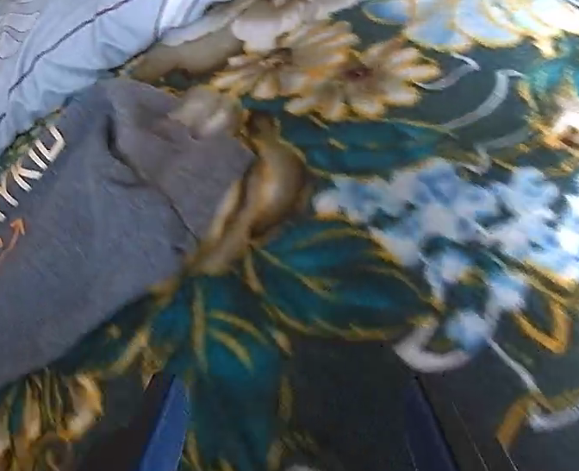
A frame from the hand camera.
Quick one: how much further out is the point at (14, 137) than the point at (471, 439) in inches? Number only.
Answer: 13.5
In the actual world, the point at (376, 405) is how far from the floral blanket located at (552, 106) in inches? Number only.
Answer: 6.4
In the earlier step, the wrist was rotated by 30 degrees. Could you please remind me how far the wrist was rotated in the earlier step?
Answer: 30 degrees
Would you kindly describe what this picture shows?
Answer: A grey garment with pale lettering lies on a dark green floral blanket, with some light blue fabric at the top left and the gripper's fingers at the bottom edge.
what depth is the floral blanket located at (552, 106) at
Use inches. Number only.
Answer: 9.0
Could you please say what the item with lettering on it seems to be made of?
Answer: Soft fabric
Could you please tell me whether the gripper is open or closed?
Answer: It looks open.
